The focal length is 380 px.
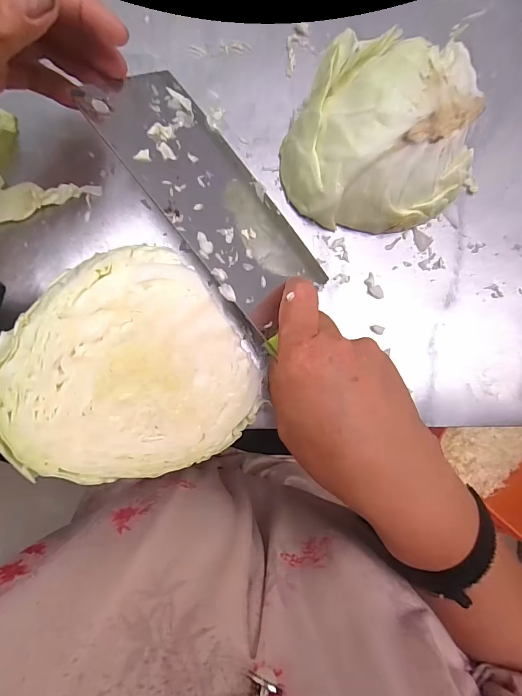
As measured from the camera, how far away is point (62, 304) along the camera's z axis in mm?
177

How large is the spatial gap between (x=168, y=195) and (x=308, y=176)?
3.84 inches

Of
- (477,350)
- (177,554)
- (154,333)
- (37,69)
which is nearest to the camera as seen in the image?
(154,333)

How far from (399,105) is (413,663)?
0.305 m

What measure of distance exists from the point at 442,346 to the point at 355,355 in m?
0.112

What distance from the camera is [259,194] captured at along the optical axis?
271 millimetres

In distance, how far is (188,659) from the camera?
0.157m

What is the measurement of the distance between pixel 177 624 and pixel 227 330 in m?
0.141

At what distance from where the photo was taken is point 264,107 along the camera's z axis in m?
0.297

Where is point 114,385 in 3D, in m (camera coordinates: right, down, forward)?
(-0.074, 0.019, 0.193)

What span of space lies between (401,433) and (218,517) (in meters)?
0.130

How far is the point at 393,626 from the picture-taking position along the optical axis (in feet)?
0.665

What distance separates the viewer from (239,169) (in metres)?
0.268

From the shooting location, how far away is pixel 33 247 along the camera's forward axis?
0.268 meters

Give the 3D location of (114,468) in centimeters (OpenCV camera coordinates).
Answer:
(-7.9, 6.6, 20.8)

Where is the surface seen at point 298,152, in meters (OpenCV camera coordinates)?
(0.026, -0.135, 0.263)

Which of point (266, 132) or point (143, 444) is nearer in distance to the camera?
point (143, 444)

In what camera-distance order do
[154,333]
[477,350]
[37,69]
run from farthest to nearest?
[477,350]
[37,69]
[154,333]

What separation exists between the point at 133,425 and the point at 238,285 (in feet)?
0.330

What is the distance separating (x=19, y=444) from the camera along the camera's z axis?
0.183 meters

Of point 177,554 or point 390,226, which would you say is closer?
point 177,554

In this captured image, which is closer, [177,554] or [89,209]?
[177,554]

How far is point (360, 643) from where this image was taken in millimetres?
187
